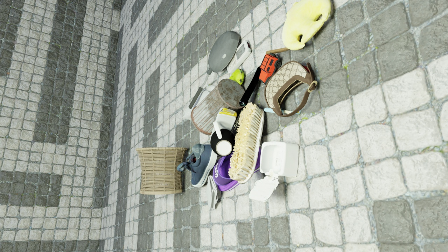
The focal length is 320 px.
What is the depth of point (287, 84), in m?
0.877
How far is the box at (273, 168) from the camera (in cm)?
90.1
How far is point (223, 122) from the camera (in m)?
1.111
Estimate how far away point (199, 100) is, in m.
1.312
